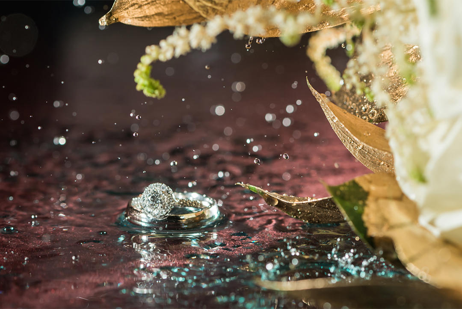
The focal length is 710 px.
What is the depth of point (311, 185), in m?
0.184
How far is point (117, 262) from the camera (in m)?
0.137
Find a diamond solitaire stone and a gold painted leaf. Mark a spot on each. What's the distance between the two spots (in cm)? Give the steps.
Diamond solitaire stone: pixel (157, 200), depth ≈ 15.9 cm
Gold painted leaf: pixel (301, 206), depth ≈ 13.9 cm
Gap in the image plane ≈ 3.0 cm
Depth gap = 15.9 − 13.9 = 2.0 cm
Straight-line distance = √(gap in the image plane² + depth gap²) = √(3.0² + 2.0²) = 3.6 cm
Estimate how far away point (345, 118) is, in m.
0.141
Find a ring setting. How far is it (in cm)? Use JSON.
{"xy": [172, 209], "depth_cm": 16.4}
